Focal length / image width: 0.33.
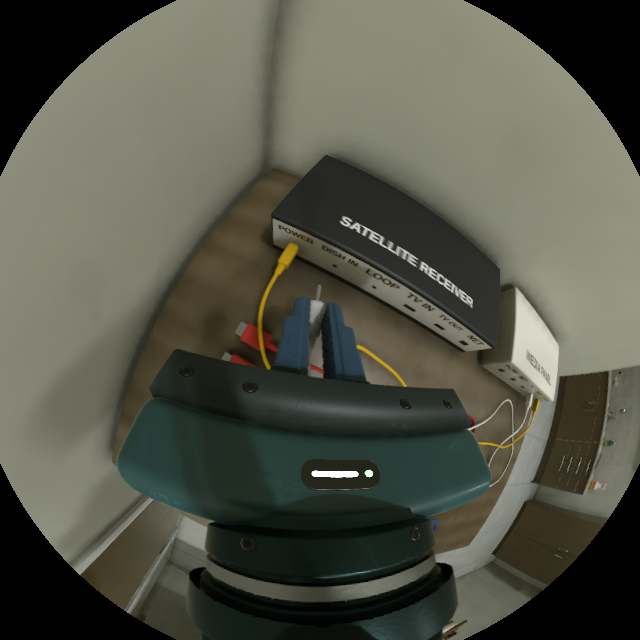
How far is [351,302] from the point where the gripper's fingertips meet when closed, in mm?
100

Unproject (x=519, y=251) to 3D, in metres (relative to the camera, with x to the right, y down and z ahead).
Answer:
(0.282, -0.097, 0.192)

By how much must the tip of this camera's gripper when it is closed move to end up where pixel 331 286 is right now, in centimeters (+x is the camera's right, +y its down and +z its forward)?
(1.6, -3.3, 9.1)

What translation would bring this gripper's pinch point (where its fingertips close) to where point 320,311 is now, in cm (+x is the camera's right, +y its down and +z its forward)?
(0.3, 0.0, 0.0)

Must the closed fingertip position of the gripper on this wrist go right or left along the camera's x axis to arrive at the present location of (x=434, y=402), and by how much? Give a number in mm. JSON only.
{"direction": "right", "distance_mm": 45}

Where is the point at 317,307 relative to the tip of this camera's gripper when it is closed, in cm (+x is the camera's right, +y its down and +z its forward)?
(0.1, -0.3, 0.0)

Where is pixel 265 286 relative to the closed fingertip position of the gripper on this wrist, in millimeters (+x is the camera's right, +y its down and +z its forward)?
(-58, -32, 77)

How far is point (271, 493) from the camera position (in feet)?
0.107

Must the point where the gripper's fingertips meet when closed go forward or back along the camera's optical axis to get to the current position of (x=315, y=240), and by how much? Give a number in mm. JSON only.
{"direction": "forward", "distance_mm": 37}

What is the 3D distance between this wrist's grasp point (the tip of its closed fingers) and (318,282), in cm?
9.7

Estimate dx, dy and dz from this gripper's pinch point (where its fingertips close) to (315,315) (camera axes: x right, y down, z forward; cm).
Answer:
(0.0, 0.3, -0.1)

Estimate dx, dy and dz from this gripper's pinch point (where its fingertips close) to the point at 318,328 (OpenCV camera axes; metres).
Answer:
(0.002, 0.012, -0.002)

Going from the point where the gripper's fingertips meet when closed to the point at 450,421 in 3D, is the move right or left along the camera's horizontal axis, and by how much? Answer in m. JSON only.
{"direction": "right", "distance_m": 0.049}

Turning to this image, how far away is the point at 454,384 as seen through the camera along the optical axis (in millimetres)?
248

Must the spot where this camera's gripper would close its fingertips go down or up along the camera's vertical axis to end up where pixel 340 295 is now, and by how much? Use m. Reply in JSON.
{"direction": "up", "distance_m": 0.022}

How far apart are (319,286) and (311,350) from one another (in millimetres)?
49

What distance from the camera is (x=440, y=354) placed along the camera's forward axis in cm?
25.3

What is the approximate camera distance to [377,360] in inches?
8.96
